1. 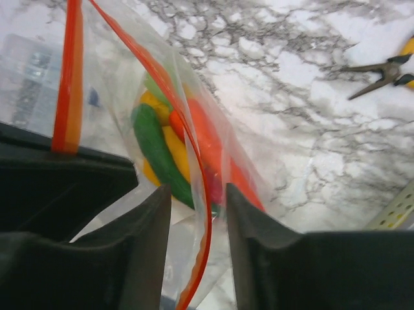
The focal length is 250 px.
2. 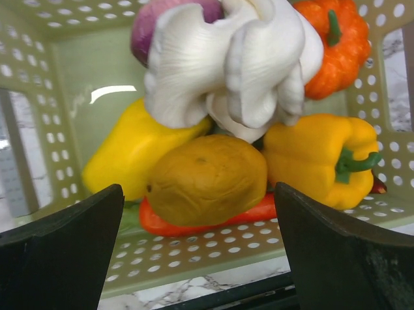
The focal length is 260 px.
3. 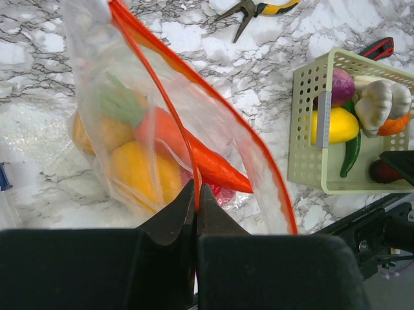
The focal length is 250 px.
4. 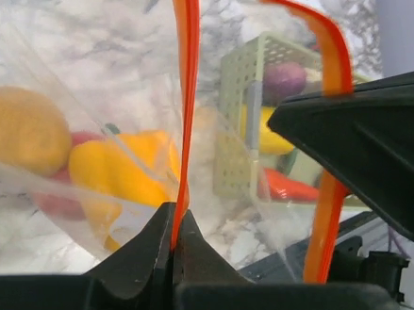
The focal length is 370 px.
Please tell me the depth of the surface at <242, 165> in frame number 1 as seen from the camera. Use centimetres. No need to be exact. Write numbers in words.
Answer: thirty-four centimetres
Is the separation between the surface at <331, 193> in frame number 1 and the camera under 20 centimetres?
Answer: no
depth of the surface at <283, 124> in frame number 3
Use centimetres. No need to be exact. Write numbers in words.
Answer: forty-three centimetres
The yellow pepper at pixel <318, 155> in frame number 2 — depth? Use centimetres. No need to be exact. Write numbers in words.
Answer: seventeen centimetres
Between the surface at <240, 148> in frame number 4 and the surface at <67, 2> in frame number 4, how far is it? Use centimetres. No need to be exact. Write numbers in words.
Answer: twenty-five centimetres
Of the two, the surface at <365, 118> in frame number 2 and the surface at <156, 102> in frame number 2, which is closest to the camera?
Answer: the surface at <156, 102> in frame number 2
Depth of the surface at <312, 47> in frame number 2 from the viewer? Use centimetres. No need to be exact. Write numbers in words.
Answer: sixteen centimetres
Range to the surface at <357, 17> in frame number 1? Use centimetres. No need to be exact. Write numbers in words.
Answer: thirty-three centimetres
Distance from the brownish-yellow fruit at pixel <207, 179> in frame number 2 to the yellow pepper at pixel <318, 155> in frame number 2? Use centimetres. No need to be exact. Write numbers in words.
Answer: eight centimetres
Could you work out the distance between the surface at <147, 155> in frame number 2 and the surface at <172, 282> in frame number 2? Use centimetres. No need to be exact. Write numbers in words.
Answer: nine centimetres
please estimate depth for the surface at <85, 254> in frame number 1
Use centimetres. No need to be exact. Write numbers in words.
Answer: five centimetres
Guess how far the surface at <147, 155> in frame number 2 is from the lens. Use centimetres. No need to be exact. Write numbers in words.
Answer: nineteen centimetres
